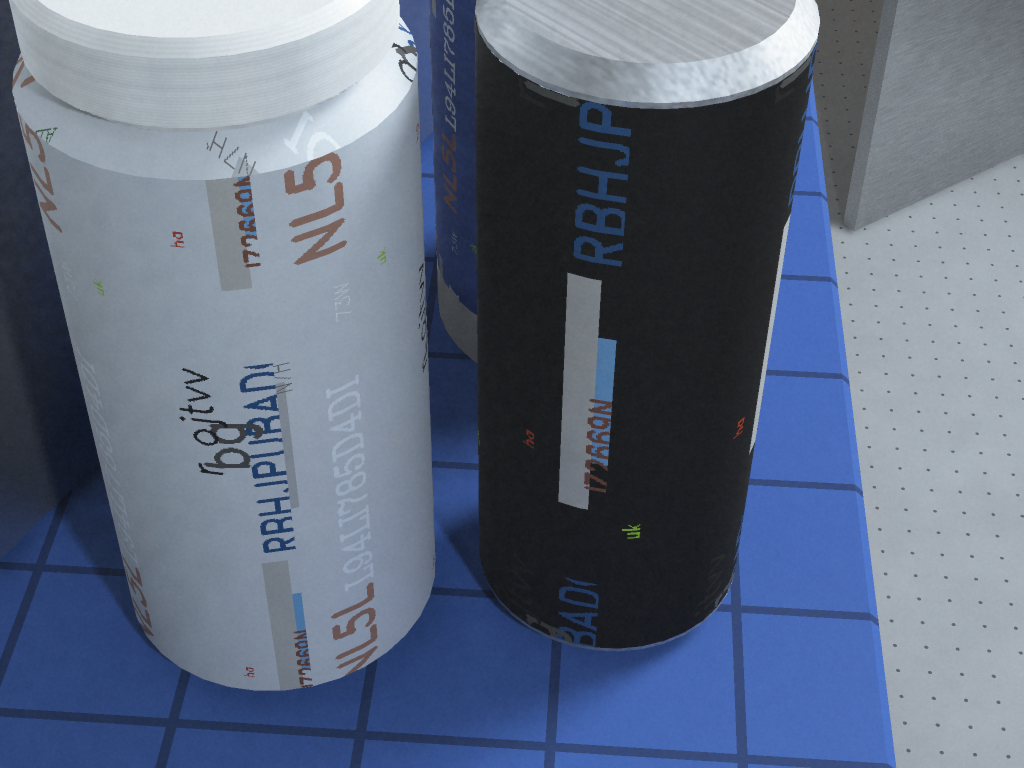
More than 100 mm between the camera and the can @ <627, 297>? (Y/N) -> Y
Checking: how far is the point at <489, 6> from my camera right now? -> 247 mm
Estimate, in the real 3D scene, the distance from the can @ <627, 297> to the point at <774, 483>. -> 113 mm
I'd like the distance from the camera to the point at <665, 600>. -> 309 mm
